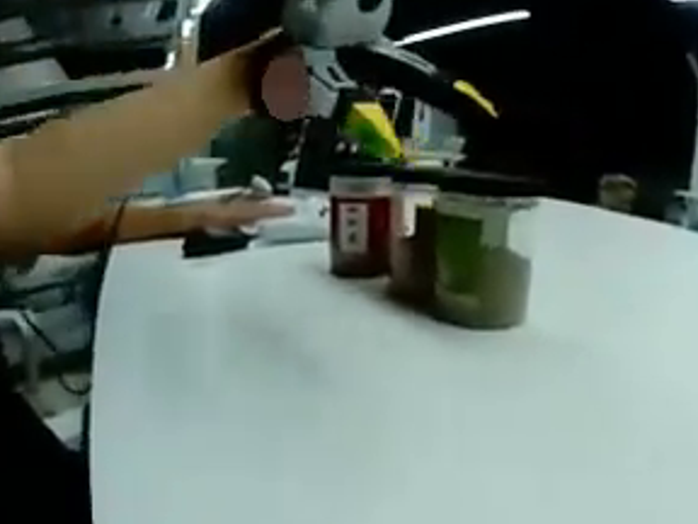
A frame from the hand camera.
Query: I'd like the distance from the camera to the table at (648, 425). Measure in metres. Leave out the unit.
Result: 0.246
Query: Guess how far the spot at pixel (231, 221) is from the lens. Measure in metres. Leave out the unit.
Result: 0.806
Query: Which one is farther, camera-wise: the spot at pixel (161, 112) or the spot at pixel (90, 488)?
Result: spot at pixel (161, 112)
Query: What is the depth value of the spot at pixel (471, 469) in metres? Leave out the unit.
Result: 0.223
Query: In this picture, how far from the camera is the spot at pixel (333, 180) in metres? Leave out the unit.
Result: 0.545
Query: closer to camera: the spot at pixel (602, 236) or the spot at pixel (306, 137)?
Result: spot at pixel (602, 236)
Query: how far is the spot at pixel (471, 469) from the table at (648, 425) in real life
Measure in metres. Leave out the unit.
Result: 0.116
